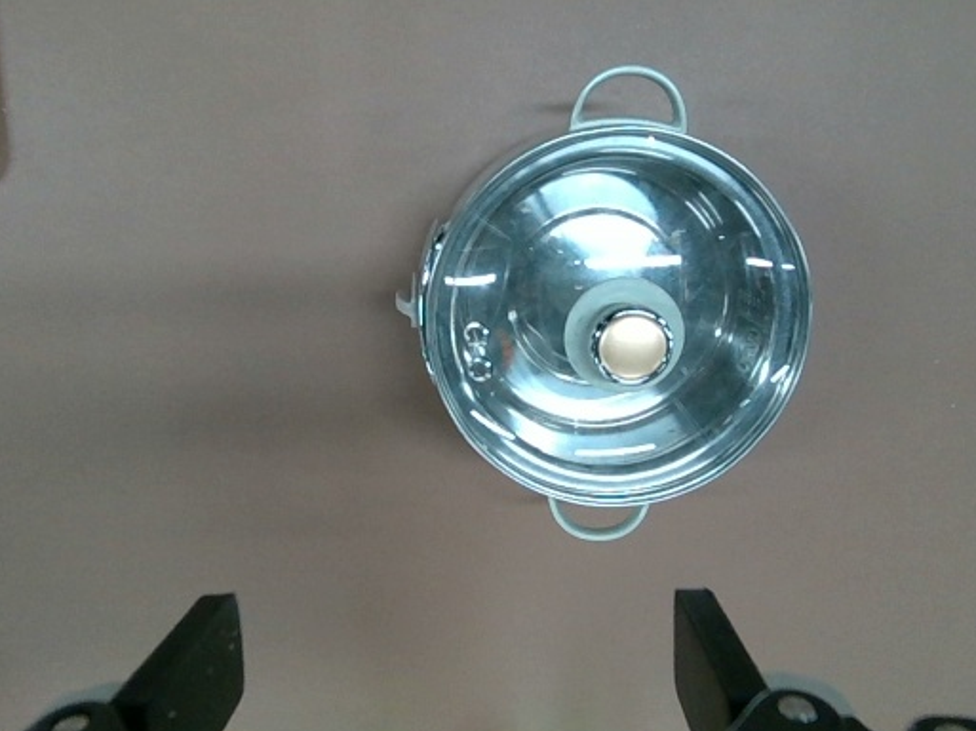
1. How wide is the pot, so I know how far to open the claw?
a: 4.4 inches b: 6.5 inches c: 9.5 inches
c: 9.5 inches
